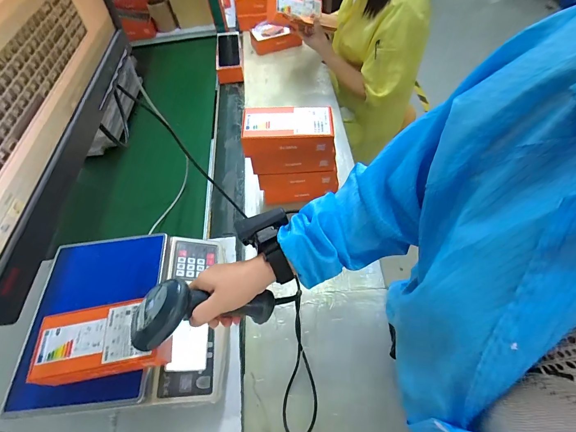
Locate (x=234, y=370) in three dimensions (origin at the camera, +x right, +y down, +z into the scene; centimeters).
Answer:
(-9.7, 28.2, 55.6)

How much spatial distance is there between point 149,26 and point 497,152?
1.56 meters

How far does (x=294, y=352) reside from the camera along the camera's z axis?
57.9 centimetres

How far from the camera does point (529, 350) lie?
0.19 meters

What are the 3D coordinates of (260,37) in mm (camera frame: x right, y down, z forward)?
(-104, -686, 1169)

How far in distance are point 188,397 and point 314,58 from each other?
1.08m

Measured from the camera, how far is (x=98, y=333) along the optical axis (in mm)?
449

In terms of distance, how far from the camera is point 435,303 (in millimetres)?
267

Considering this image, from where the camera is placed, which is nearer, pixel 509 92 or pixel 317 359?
pixel 509 92

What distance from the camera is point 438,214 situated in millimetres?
273

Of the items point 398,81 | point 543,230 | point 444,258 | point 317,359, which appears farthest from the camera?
point 398,81

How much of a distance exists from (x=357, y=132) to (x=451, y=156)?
937 millimetres

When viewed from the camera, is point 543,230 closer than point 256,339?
Yes

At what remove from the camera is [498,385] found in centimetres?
21.1

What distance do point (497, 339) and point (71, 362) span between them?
1.685 feet

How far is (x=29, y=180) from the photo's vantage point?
8.98 inches

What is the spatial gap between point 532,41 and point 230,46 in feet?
3.79

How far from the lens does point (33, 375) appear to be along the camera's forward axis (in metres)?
0.43

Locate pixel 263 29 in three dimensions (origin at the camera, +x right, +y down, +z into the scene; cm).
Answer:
(-9.0, -69.8, 114.1)

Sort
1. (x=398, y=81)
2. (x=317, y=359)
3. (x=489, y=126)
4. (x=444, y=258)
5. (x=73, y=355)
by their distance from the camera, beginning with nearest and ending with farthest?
(x=489, y=126) < (x=444, y=258) < (x=73, y=355) < (x=317, y=359) < (x=398, y=81)

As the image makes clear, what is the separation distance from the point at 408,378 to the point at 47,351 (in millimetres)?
501

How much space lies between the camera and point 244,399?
0.54m

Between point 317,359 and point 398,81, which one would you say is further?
point 398,81
